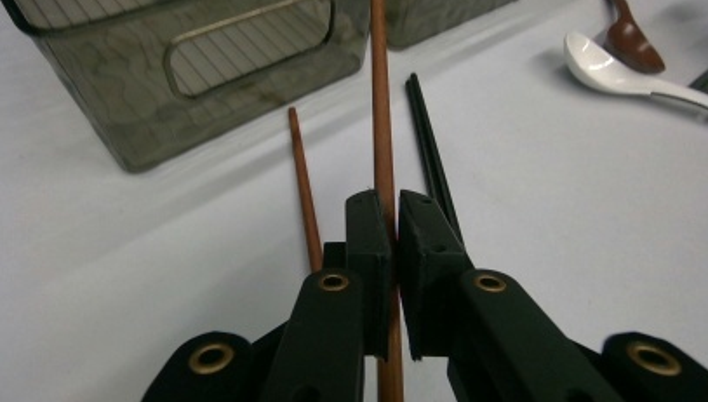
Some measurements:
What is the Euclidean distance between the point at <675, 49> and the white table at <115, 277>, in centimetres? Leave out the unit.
41.7
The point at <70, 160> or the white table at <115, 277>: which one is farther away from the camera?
point at <70, 160>
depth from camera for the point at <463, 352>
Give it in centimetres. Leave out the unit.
7.2
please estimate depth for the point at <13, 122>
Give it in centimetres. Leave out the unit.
18.9
